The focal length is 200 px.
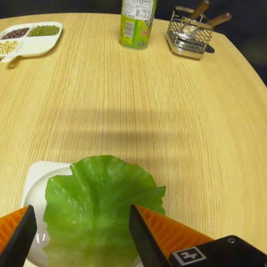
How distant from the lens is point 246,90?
364mm

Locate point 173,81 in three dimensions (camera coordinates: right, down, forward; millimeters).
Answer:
(72, -102, 327)

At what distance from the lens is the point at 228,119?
304 millimetres

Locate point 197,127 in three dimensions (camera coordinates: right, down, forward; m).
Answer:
(0.096, -0.010, 0.283)

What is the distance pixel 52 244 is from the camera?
123 mm

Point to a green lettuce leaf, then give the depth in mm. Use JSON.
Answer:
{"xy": [93, 210], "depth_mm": 138}

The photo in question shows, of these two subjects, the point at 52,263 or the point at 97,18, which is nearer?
the point at 52,263

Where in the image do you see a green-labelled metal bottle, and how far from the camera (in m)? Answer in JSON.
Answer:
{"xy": [138, 10], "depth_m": 0.276}

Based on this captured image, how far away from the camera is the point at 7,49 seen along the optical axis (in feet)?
1.001

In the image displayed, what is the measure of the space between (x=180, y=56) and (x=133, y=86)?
16.2 centimetres

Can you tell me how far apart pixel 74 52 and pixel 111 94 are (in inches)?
5.60

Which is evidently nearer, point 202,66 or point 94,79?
point 94,79

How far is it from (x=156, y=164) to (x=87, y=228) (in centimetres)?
13.3

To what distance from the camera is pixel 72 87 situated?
0.930 feet

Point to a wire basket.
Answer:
(189,33)

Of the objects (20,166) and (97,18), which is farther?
(97,18)

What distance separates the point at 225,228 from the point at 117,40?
1.405ft

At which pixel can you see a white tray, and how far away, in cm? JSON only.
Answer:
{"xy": [37, 180], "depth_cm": 18.5}

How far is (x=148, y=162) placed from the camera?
0.241 meters

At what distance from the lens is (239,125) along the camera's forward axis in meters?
0.303

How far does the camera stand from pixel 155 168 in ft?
0.785
